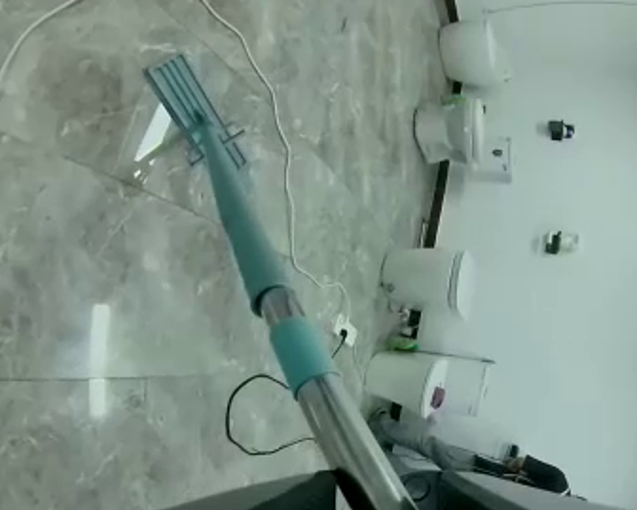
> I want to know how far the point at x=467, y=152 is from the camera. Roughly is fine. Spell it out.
one hundred eighty-six centimetres
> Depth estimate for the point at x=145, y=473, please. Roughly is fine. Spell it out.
fifty-six centimetres
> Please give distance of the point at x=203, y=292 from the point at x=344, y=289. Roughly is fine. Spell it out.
seventy-one centimetres
